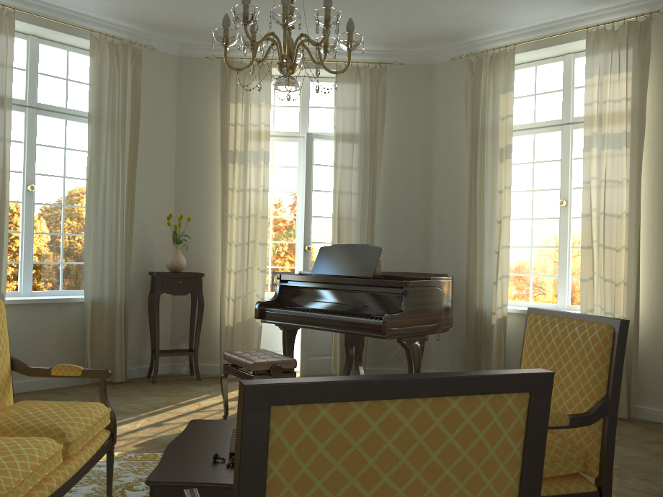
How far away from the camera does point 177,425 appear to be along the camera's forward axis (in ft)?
16.0

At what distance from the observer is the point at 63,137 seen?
6.46m

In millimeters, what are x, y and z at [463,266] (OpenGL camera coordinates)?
(1398, -187, -6764)

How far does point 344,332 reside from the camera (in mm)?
4995

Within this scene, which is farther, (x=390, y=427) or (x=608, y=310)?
(x=608, y=310)

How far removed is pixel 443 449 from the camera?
128 cm

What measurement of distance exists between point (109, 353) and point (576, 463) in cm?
490

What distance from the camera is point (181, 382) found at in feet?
21.4

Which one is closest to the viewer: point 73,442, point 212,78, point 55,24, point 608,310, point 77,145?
point 73,442

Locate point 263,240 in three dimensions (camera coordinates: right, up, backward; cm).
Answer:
(-73, 8, -687)

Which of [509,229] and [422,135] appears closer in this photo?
[509,229]

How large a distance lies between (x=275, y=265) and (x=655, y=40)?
4.37m

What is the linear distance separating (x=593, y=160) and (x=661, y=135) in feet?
1.88

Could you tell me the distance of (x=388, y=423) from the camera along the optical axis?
4.05 feet

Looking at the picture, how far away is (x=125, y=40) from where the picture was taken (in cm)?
640

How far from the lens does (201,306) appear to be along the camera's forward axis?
6634mm

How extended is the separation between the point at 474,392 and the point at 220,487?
1338mm

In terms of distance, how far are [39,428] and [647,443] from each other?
165 inches

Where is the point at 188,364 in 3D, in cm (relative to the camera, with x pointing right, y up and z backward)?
(-157, -128, -699)

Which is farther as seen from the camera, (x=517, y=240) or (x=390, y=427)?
(x=517, y=240)

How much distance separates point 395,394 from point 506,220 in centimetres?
530

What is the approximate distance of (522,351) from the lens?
327 cm

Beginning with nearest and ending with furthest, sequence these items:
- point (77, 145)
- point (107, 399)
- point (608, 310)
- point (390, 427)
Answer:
point (390, 427) < point (107, 399) < point (608, 310) < point (77, 145)
